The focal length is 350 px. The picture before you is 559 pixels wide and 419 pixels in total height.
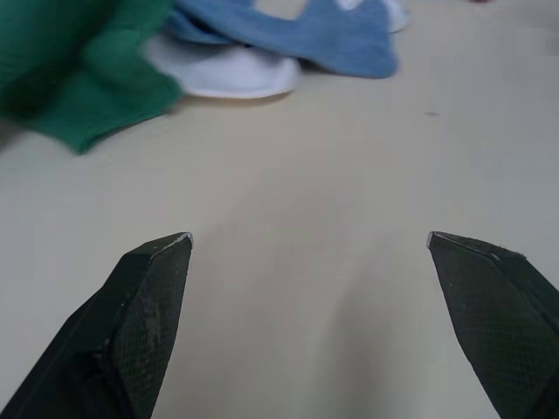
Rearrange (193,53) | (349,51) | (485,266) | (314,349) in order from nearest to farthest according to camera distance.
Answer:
(485,266)
(314,349)
(193,53)
(349,51)

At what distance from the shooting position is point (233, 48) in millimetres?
223

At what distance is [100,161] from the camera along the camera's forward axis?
0.509ft

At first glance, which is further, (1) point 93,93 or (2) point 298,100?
(2) point 298,100

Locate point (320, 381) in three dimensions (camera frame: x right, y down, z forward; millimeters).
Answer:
(13, 57, 113)

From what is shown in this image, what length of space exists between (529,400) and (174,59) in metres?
0.21

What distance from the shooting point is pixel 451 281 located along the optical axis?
0.09 meters

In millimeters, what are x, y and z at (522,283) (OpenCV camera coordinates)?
(46, 14, 65)

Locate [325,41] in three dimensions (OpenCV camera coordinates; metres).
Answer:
(0.032, -0.120, 0.247)

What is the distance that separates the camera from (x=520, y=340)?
2.49 inches

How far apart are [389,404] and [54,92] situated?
189mm

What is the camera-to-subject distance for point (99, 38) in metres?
0.17

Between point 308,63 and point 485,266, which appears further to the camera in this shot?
point 308,63

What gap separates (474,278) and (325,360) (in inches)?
2.44

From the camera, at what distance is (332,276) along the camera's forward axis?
13.7 centimetres

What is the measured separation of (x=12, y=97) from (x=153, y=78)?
0.06 meters

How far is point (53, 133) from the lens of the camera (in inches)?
6.10

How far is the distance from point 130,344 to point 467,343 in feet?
0.24

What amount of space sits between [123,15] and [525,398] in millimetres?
208

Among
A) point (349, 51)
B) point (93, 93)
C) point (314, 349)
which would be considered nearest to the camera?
point (314, 349)

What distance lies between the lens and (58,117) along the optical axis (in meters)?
0.16

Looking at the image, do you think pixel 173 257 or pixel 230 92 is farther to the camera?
pixel 230 92

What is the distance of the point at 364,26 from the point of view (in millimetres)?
283
